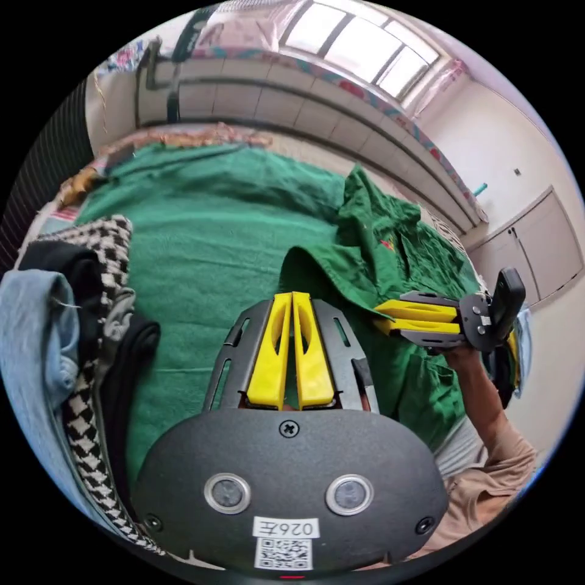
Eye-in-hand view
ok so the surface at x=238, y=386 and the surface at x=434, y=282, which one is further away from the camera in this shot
the surface at x=434, y=282
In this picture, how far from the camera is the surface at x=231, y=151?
368mm
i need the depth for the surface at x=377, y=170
1193mm
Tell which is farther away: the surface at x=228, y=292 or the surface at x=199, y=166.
the surface at x=199, y=166
